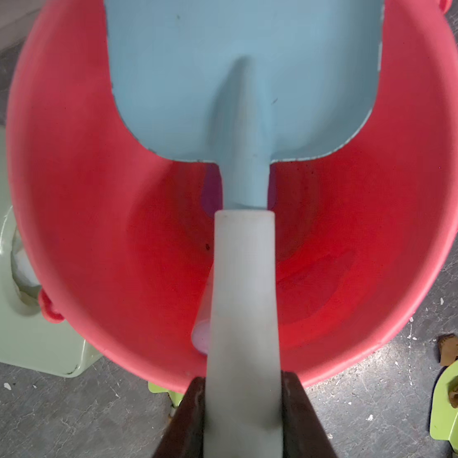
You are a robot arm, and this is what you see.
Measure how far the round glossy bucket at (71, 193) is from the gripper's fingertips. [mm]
roughly 128 mm
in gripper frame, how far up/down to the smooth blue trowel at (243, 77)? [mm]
Shift 90 mm up.
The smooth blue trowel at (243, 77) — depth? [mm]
Roughly 87 mm from the viewpoint.
